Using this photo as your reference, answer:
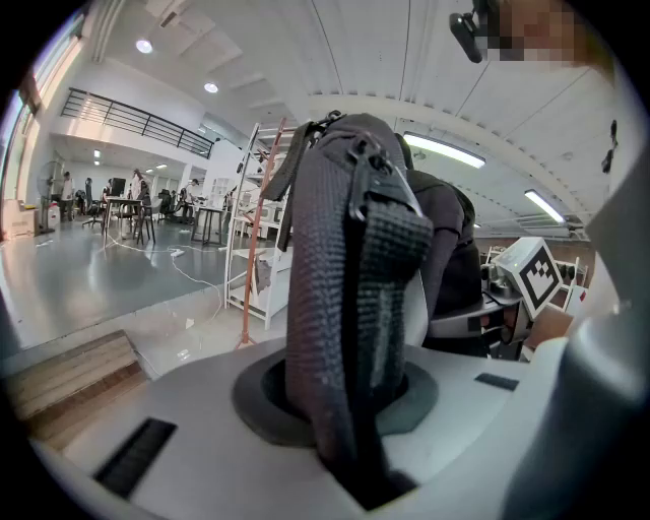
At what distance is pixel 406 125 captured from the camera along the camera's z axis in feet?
5.417

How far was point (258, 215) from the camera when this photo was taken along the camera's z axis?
88.1 cm

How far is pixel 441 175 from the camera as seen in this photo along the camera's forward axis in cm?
188.9

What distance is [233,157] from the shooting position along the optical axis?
4.666 meters

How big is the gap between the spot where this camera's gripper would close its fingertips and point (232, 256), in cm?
170.8

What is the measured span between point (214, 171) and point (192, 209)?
181.2 centimetres

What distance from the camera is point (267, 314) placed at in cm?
132.6

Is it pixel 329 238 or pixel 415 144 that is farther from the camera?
pixel 415 144

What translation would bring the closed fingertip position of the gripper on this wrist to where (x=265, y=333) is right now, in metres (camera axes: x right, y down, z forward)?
(-0.600, 0.667, 1.195)

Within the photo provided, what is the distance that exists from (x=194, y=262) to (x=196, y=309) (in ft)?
3.163

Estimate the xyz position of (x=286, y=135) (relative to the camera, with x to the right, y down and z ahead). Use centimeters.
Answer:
(-39.3, -117.2, 120.6)

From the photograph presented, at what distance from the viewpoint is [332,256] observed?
0.056 m

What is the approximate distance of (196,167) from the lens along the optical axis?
168.44 inches

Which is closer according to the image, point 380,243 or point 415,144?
point 380,243

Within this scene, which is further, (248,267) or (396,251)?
(248,267)

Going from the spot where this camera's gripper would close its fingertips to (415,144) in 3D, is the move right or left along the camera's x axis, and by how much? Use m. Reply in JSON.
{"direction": "right", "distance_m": 1.213}

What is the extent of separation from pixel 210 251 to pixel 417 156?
391.2 cm

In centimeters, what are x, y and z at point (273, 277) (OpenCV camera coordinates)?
(-50.0, 18.4, 135.6)

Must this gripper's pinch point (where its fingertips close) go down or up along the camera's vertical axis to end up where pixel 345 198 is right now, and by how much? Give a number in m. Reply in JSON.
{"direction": "up", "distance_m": 0.078}

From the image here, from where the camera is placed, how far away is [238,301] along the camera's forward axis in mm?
1584

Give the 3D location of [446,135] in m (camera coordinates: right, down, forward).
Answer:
(1.556, -1.614, 1.379)

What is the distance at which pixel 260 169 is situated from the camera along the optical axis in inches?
52.04

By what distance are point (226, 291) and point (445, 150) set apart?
326.3 centimetres

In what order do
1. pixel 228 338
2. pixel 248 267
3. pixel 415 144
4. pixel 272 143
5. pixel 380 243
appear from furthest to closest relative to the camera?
pixel 415 144 > pixel 272 143 > pixel 228 338 > pixel 248 267 > pixel 380 243

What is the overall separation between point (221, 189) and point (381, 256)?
6.722 metres

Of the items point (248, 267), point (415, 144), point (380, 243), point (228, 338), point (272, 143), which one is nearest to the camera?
point (380, 243)

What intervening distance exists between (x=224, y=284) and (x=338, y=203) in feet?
6.109
